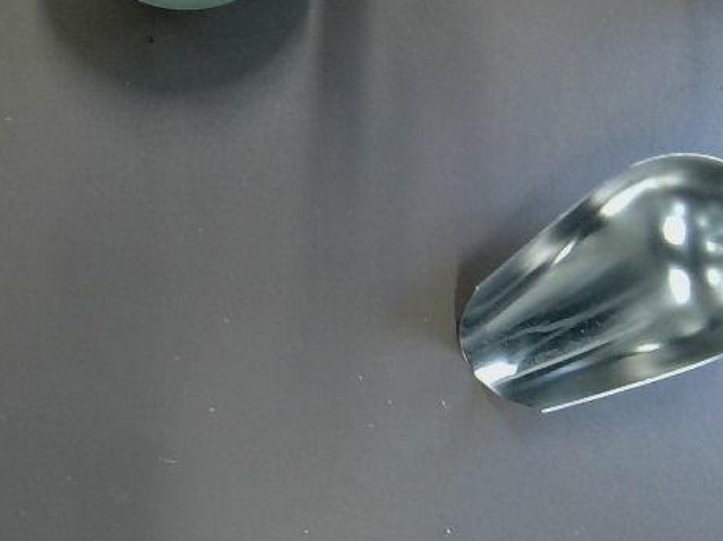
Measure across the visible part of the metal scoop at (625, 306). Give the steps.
Physical size: about 9.2 cm
Endpoints: (587, 197), (651, 380)
Size in pixels = sqrt((651 - 587)^2 + (380 - 197)^2) = 194 px
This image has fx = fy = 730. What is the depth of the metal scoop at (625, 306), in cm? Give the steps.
Depth = focal length * physical size / size in pixels = 730 * 9.2 / 194 = 34.6 cm
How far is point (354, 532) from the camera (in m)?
0.355
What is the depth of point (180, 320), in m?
0.357
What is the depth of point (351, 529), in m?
0.355
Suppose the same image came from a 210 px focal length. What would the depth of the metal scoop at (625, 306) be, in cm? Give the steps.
Depth = focal length * physical size / size in pixels = 210 * 9.2 / 194 = 10.0 cm
